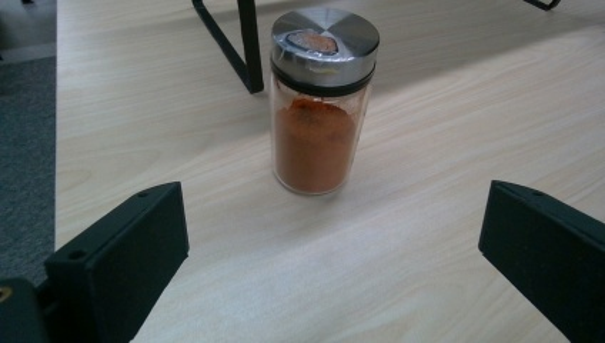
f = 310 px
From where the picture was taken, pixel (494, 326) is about 17.6 centimetres away.
